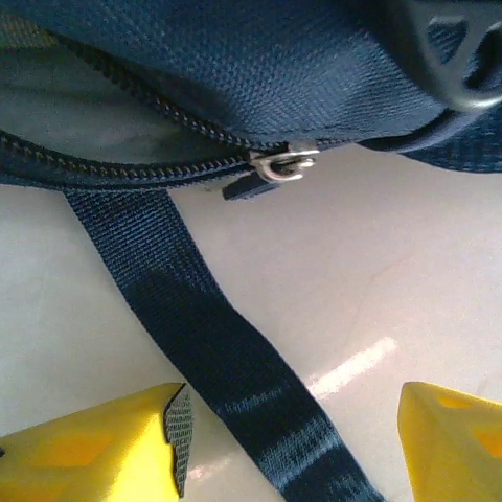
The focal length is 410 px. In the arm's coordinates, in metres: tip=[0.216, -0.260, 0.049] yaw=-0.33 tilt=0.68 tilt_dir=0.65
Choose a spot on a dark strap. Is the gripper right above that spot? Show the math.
Dark strap: at (195, 335)
Where the gripper would land: (254, 379)
Error right in the image: about -0.017 m
Error up in the image: about 0.014 m
Image right, in the arm's axes = (cos(yaw), sin(yaw)) = (cos(-0.33), sin(-0.33)) = (0.946, -0.324)
Image up, in the arm's axes = (-sin(yaw), cos(yaw)) = (0.324, 0.946)
Move = error right * image right + error up * image up = -0.017 * (0.946, -0.324) + 0.014 * (0.324, 0.946) = (-0.012, 0.019) m
Target = tip + move = (0.216, -0.260) + (-0.012, 0.019) = (0.204, -0.241) m
Distance to move = sqrt((-0.012)^2 + 0.019^2) = 0.022 m
Lined up (within 0.02 m)? 0.022 >= 0.02, so no
